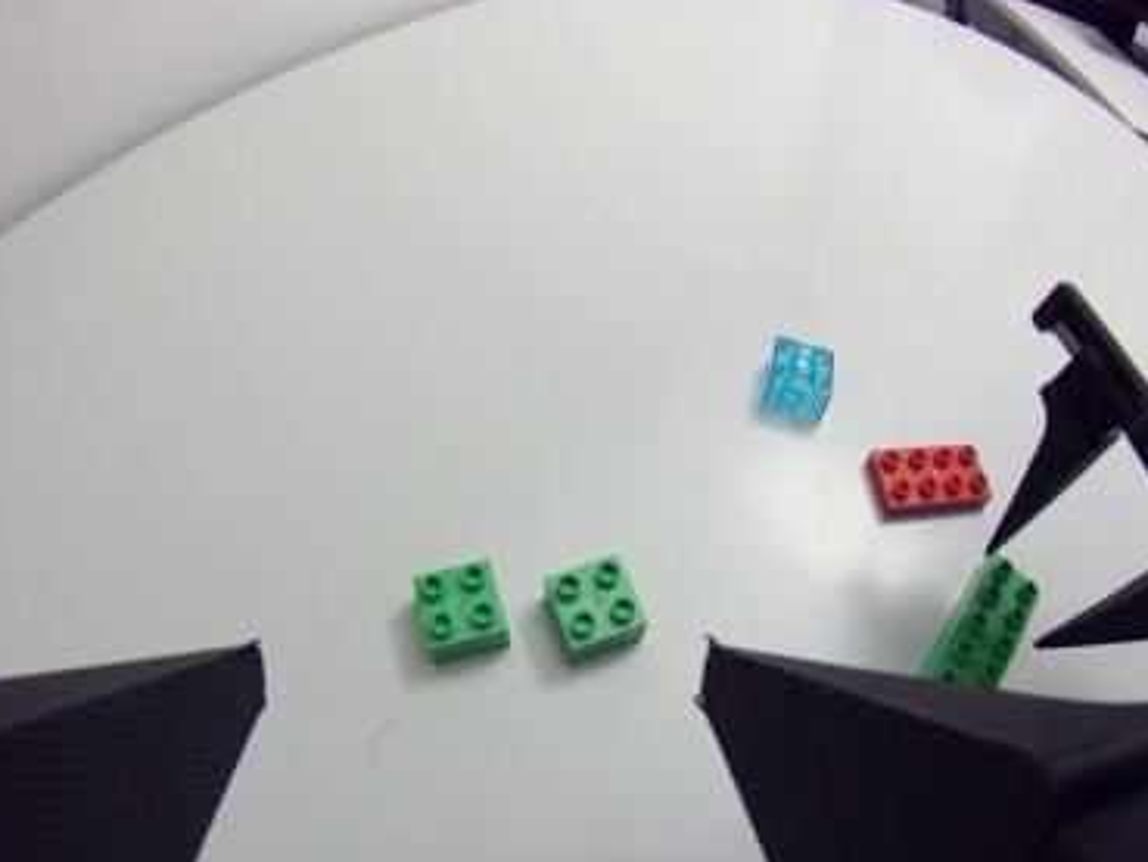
- If the green brick located at (589,592) were slid straight toward the translucent blue brick located at (804,362), would it move right or left across the image?
- right
- If pixels are streamed from the bottom row upward, does the translucent blue brick located at (804,362) arrive before the green brick located at (589,592)?
- no
- If the photo were read like a map with north at the top, which of the translucent blue brick located at (804,362) or the green brick located at (589,592) would be further south?
- the green brick
- To push the green brick located at (589,592) closer to the translucent blue brick located at (804,362), which way in the camera image should the gripper shove it, left or right?
- right
